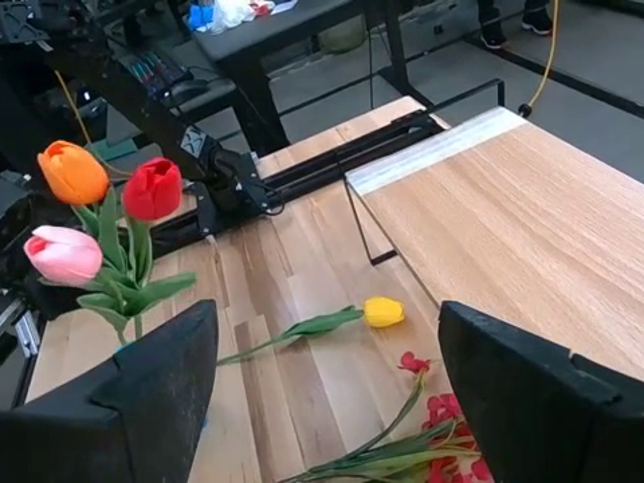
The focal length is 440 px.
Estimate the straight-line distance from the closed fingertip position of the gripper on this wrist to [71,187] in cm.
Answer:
26.7

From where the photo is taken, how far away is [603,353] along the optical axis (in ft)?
0.911

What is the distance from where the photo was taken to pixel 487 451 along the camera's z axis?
8.7 centimetres

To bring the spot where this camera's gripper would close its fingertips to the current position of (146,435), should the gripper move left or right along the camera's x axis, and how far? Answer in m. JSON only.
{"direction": "left", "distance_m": 0.030}

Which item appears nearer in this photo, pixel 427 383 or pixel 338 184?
pixel 427 383

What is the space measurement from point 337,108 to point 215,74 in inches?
73.82

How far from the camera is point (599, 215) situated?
1.174 ft

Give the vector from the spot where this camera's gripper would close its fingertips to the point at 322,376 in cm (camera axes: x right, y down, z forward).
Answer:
(-0.3, 13.3, 38.0)

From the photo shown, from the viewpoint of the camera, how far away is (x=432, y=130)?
767 mm

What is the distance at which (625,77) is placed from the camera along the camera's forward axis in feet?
7.500

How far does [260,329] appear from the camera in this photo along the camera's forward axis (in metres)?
0.564

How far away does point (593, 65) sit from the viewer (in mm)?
2454

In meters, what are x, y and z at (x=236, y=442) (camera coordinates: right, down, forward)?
(-0.091, 0.215, 0.459)

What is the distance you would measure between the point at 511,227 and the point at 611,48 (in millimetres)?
2810

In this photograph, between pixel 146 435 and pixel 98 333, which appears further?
pixel 98 333

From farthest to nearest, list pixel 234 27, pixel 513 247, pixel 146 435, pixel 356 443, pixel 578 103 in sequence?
pixel 578 103
pixel 234 27
pixel 356 443
pixel 513 247
pixel 146 435

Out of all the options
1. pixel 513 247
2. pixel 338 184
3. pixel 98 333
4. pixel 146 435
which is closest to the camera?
pixel 146 435

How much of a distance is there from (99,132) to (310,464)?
3.699 metres

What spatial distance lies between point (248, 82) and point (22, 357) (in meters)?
0.831

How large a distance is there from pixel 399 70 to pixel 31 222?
288.7 cm

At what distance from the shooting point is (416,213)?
0.421 metres

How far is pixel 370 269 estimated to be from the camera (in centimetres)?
58.9

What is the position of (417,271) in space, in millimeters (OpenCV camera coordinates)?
(79, 25, 368)

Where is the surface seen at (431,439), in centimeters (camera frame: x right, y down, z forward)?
(9.3, 17.0, 37.8)

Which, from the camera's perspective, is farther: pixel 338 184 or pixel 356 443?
pixel 338 184

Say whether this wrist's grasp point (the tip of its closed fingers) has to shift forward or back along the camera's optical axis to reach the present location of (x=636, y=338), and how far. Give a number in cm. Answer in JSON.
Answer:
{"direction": "forward", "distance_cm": 16.9}

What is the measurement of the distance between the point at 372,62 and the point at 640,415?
3.541 metres
